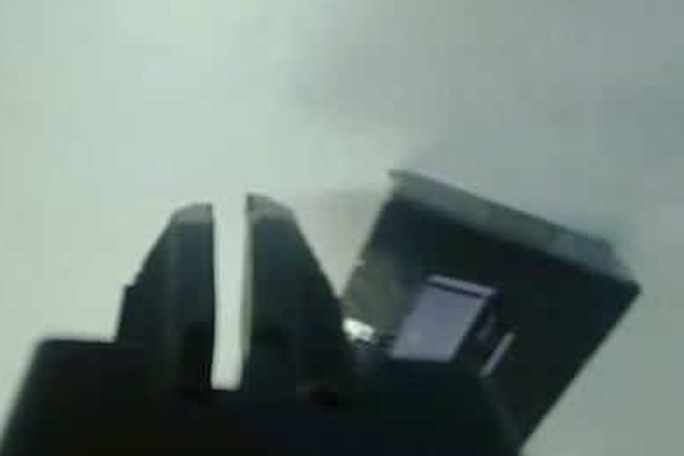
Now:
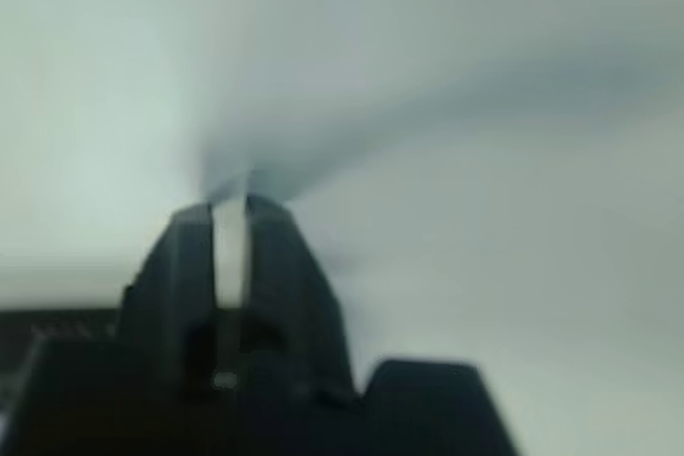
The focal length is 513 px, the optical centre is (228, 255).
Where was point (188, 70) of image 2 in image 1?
[630, 361]
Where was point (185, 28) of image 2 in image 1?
[647, 336]
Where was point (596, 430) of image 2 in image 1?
out of view
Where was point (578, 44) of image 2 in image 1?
out of view
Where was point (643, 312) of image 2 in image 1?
out of view
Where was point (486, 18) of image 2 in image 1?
out of view
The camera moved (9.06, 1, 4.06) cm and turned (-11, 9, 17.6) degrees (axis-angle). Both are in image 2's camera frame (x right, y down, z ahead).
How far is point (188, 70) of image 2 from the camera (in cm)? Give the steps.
Match in image 1: (630, 361)
Lens distortion: small
With the camera's turn undone = (630, 361) rotated by (11, -9, -17.6) degrees = (512, 155)
Disparity in x = 512 - 188 = 324 px
Pixels from centre = 512 - 228 = 284 px
Depth = (focal length * move right - pixels from centre * move ahead) / disparity = (513 * 9.06 - 284 * 4.06) / 324 = (4647.78 - 1153.04) / 324 = 3494.74 / 324 = 10.8 cm
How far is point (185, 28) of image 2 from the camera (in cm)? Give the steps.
Match in image 1: (647, 336)
Lens distortion: small
With the camera's turn undone = (647, 336) rotated by (11, -9, -17.6) degrees = (521, 129)
Disparity in x = 521 - 185 = 336 px
Pixels from centre = 521 - 228 = 293 px
Depth = (focal length * move right - pixels from centre * move ahead) / disparity = (513 * 9.06 - 293 * 4.06) / 336 = (4647.78 - 1189.58) / 336 = 3458.2 / 336 = 10.3 cm
